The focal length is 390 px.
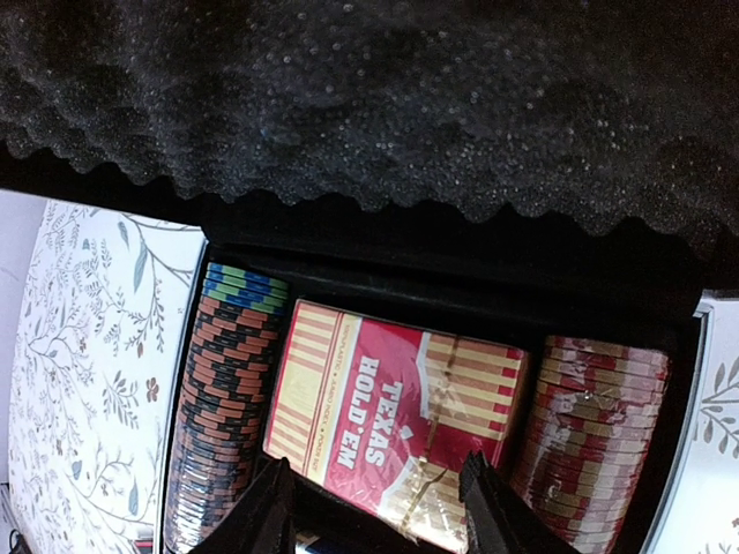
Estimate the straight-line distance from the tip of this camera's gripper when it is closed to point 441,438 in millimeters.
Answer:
25

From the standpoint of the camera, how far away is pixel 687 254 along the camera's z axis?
79 mm

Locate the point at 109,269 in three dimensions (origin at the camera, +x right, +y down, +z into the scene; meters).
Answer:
(-0.219, -0.005, 0.279)

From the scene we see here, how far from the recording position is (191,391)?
0.477ft

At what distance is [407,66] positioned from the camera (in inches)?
1.60

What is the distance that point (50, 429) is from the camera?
0.984ft

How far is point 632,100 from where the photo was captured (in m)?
0.04

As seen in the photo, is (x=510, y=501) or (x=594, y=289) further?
(x=594, y=289)

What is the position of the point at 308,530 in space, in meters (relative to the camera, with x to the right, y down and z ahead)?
(-0.026, 0.105, 0.137)

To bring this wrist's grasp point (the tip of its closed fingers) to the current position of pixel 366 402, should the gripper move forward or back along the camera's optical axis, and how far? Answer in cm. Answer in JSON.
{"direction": "forward", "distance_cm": 3.1}

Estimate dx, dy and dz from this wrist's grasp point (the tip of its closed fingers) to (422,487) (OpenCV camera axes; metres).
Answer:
(0.014, 0.012, 0.013)

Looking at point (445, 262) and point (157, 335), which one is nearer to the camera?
point (445, 262)

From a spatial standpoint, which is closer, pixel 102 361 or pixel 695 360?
pixel 695 360

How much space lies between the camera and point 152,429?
8.54 inches

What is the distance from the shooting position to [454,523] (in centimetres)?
9.7

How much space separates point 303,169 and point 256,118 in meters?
0.04

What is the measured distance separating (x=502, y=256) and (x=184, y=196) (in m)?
0.12

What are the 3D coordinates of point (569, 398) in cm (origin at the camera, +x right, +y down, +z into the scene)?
(5.1, 3.2, 9.0)

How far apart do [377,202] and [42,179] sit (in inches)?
4.56

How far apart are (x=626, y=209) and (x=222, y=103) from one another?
88 millimetres

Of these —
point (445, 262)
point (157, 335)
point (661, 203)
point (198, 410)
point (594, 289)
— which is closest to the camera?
point (661, 203)

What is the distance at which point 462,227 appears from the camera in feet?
0.36

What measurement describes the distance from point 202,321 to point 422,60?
0.14m

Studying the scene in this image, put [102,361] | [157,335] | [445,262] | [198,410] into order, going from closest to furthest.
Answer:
[445,262], [198,410], [157,335], [102,361]

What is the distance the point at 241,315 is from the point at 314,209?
0.166 feet

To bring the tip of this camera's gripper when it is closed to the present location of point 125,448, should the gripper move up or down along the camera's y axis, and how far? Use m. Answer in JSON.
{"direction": "down", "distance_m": 0.074}

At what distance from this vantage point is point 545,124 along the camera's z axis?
0.151 feet
